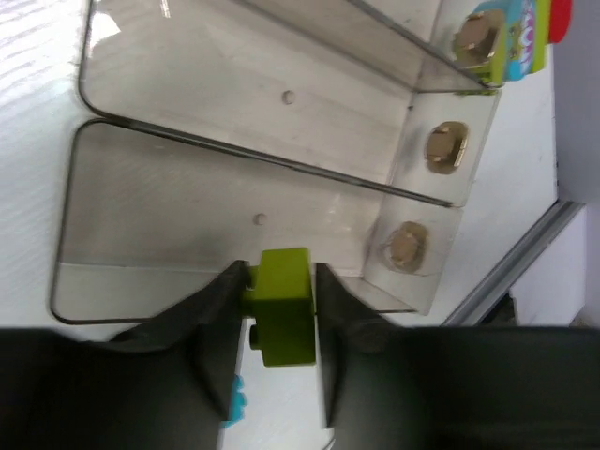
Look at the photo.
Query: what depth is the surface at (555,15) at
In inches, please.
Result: Around 11.9 inches
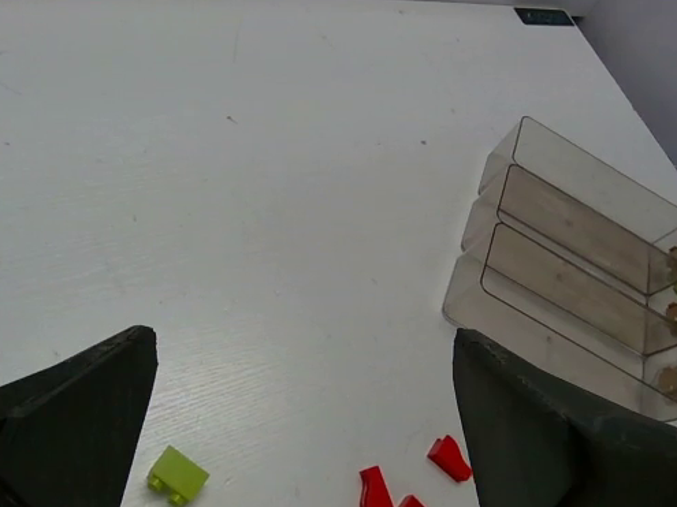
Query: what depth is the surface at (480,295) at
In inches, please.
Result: Around 17.5 inches
